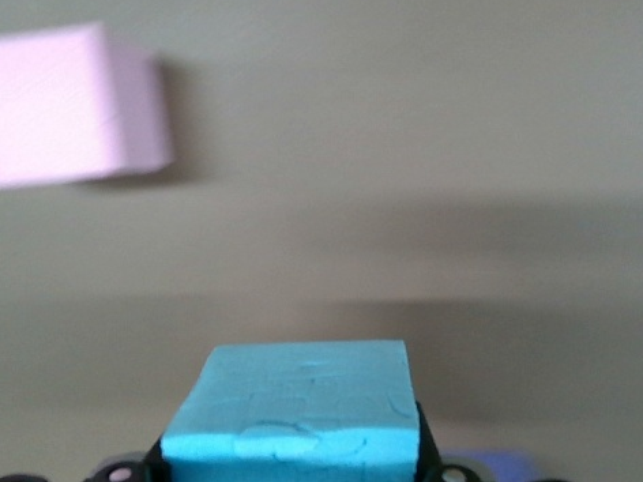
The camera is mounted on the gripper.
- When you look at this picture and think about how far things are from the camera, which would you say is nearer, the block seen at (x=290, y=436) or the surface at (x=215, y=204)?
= block seen at (x=290, y=436)
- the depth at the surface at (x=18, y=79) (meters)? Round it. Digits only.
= 0.22
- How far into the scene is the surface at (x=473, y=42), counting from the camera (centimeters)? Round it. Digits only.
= 27
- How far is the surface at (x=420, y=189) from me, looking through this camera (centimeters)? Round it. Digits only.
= 28
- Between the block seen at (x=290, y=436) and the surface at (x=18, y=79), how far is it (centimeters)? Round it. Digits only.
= 19
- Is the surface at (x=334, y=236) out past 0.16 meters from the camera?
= yes
